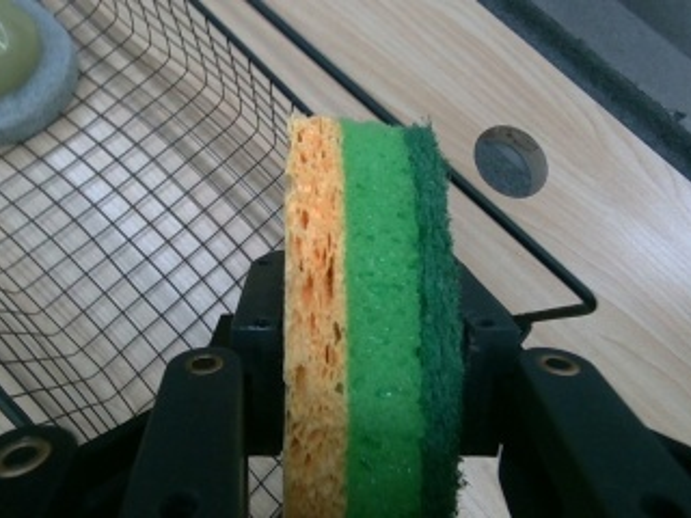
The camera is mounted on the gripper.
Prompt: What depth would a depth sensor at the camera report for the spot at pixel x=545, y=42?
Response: 113 cm.

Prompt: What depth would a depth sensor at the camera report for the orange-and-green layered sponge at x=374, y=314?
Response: 7 cm.

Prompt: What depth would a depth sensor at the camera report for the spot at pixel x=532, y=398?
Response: 7 cm.

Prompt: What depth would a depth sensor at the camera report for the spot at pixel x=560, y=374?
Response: 7 cm.

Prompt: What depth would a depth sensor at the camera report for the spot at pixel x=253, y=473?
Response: 21 cm.

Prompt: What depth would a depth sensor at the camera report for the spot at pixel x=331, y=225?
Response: 7 cm.

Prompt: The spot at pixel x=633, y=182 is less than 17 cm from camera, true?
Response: No.

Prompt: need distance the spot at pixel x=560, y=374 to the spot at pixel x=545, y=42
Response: 126 cm.

